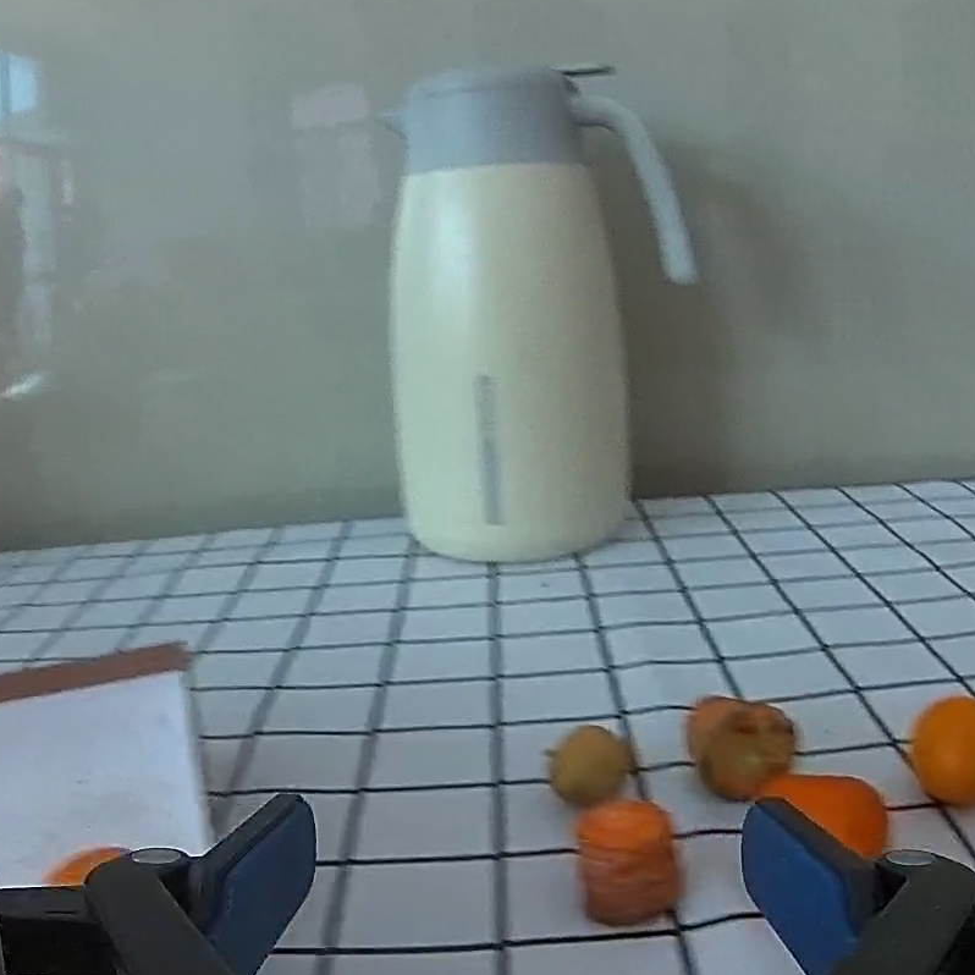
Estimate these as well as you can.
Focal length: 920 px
In a Ken Burns effect going from the small round orange near (962, 752) to the carrot-like orange chunk, does the view drift left or right?
Answer:
left
If the cream thermos jug stays put and the wrinkled brown-orange fruit near (736, 745) is nudged sideways toward it, is the wrinkled brown-orange fruit near (736, 745) nudged right or left?
Answer:
left
To slide the small round orange near (962, 752) away from the centre of the photo, which side of it should you push on, left or right?
Answer:
left
Tap the wrinkled brown-orange fruit near (736, 745) on its side nearest the cream thermos jug. Does it scoot right or left as the camera sees it?
Answer:
right
If the cream thermos jug and the small round orange near (962, 752) were lined up directly in front of the lens without changing how far each is from it, which would be at least partly hidden, the small round orange near (962, 752) or the cream thermos jug?
Answer:
the cream thermos jug
If a radar at the camera scanned the scene, which of the small round orange near (962, 752) or the cream thermos jug would give the longer echo delay?
Answer:
the cream thermos jug
